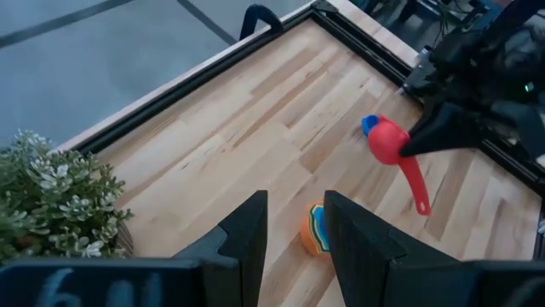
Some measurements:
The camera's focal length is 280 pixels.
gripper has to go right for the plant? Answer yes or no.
No
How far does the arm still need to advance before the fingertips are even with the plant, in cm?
Approximately 8.7 centimeters
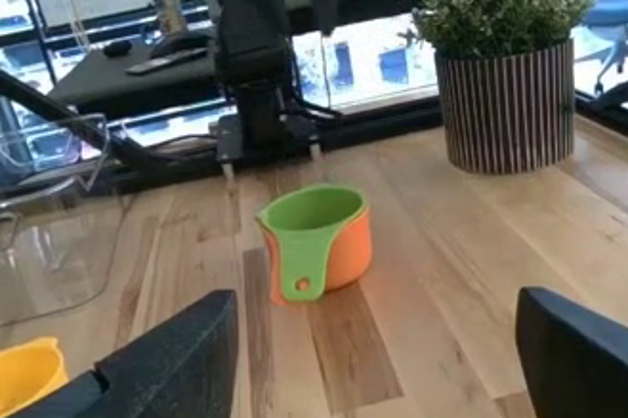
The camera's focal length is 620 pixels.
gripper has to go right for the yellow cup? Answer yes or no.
No
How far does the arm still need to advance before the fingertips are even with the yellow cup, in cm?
Approximately 22.5 centimeters
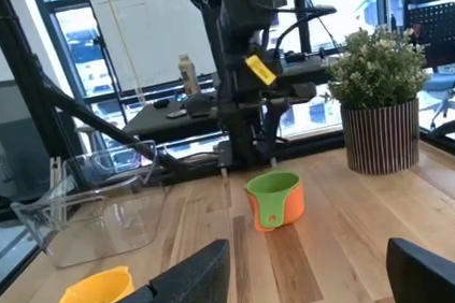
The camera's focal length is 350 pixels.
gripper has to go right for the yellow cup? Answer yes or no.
No
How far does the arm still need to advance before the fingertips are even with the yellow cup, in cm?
Approximately 22.5 centimeters
